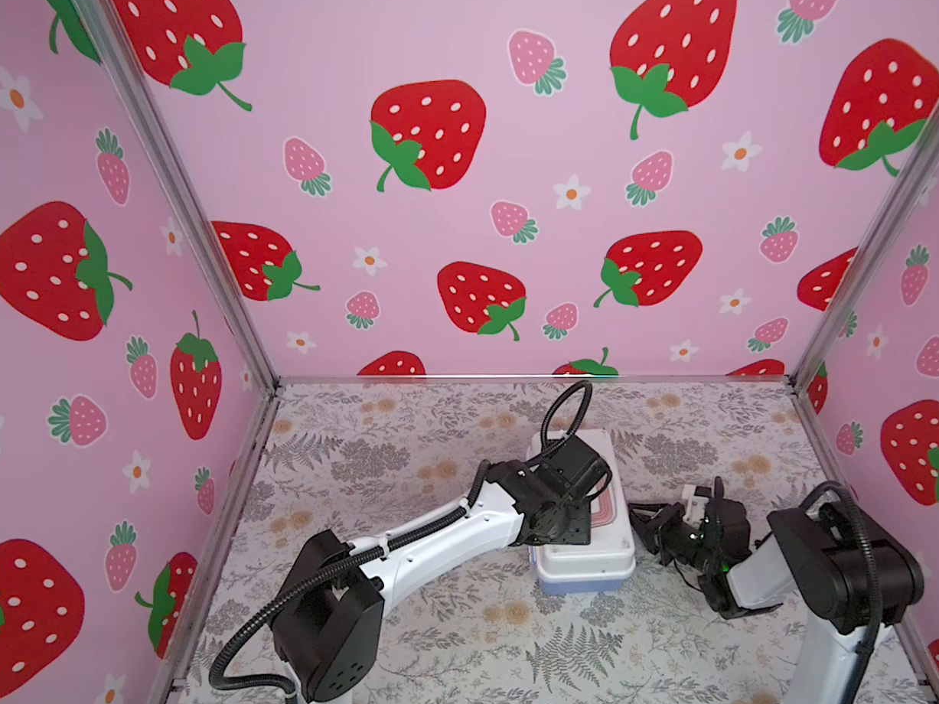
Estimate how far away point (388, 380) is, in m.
1.265
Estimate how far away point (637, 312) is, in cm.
114.7
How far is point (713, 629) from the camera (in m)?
0.890
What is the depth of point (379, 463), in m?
1.100
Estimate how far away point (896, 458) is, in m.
0.988
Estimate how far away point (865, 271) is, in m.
1.033
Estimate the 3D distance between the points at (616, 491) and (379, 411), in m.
0.548
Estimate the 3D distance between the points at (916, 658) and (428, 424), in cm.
94.7
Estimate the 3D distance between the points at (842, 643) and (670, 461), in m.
0.566
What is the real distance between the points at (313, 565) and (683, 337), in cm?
95.8
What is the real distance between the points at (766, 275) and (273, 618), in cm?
102.9
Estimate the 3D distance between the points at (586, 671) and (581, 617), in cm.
8.4
